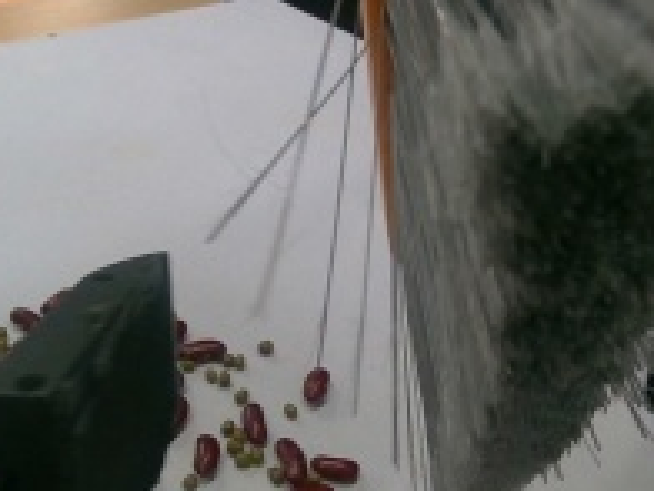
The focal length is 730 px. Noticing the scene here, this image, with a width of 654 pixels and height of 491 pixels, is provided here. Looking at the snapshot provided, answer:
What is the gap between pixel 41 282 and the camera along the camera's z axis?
276 millimetres

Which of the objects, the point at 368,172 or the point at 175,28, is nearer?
the point at 368,172

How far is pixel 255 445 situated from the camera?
0.23 m

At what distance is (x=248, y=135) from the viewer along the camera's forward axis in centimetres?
40.3

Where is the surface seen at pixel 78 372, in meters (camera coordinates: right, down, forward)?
(-0.025, 0.013, 0.073)

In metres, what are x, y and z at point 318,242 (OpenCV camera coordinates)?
(-0.004, -0.001, 0.331)

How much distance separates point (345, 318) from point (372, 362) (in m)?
0.03

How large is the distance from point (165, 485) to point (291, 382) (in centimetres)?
6.1

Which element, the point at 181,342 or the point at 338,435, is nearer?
the point at 338,435

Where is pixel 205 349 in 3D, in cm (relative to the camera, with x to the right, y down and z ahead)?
(-4.3, 3.7, 25.6)

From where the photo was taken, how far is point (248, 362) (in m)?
0.26

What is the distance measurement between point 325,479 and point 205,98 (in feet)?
0.88

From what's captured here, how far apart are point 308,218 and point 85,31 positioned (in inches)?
9.19

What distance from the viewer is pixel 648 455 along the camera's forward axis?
0.26m

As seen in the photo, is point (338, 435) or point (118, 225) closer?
point (338, 435)

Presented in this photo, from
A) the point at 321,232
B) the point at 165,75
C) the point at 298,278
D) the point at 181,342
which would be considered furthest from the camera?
the point at 165,75

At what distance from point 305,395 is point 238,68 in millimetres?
282

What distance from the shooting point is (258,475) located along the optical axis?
221 millimetres

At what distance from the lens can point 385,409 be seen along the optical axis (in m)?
0.25

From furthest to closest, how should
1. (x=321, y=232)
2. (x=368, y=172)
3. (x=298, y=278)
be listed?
(x=368, y=172) > (x=321, y=232) > (x=298, y=278)

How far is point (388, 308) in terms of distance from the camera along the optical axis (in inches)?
11.81

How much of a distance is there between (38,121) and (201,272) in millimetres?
141

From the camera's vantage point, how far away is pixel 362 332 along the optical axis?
0.28 m
